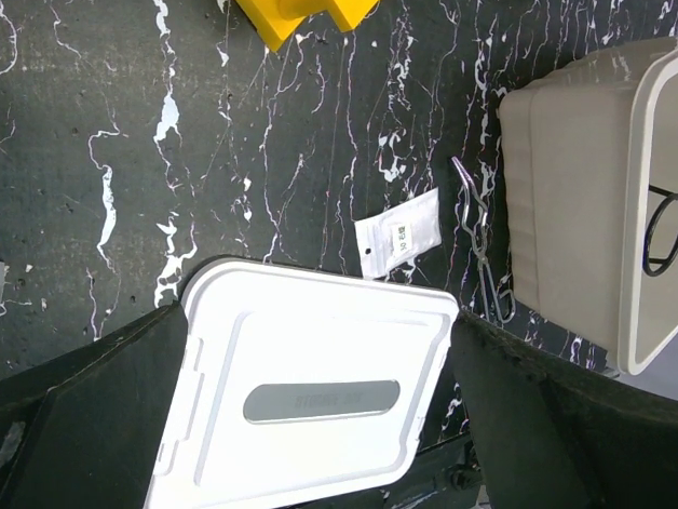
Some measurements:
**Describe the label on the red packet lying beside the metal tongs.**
The packet is white, not red.

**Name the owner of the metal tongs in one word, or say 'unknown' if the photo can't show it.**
Unknown

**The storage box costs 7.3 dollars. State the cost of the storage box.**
7.3 dollars

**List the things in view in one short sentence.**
There is a white lidded box, a small white packet, metal tongs, a beige bin with a black loop in it, part of a yellow object, and dark gripper fingers on a black marbled surface.

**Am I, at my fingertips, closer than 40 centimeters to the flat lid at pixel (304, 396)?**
yes

